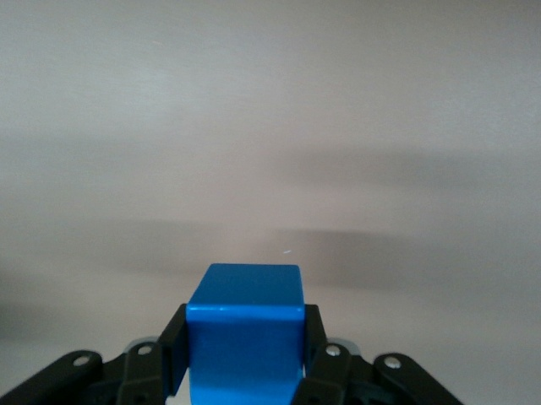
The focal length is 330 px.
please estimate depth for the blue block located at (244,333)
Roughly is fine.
6 inches
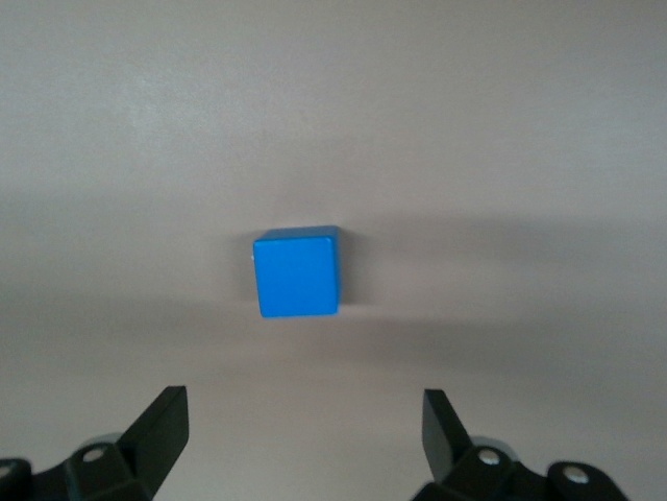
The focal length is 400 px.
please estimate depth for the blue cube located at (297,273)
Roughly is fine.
10 inches
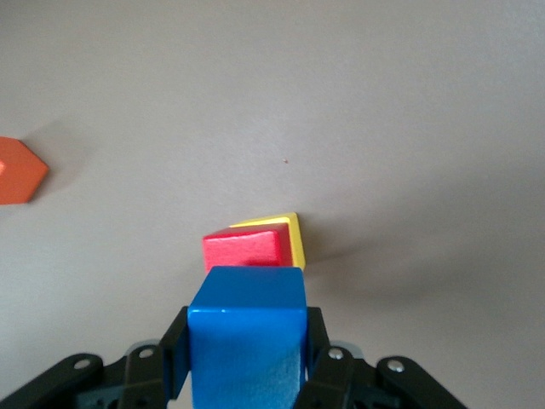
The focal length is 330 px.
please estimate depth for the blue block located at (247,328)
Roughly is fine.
6 inches
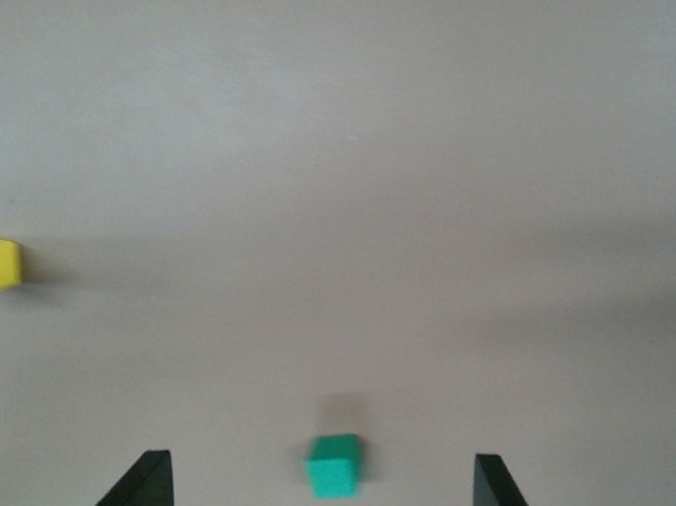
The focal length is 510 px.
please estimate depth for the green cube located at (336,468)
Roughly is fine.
21 inches
